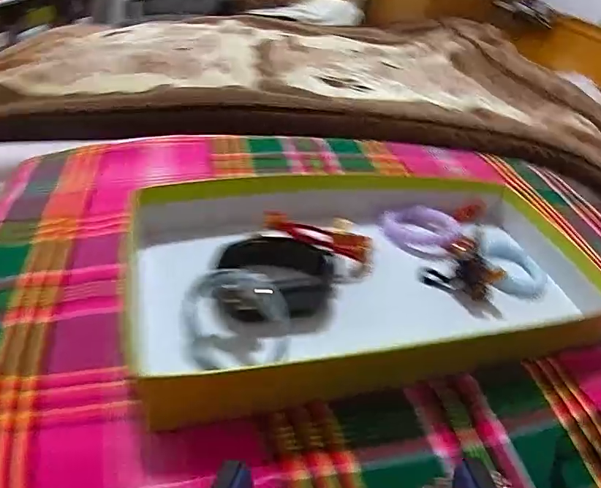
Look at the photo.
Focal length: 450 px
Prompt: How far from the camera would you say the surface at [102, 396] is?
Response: 0.172 m

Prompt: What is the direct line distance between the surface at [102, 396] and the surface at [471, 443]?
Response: 0.163 m

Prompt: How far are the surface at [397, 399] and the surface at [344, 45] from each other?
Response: 1.450 m

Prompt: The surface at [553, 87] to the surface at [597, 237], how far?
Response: 1.076 m

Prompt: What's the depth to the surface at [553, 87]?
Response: 1.191 m

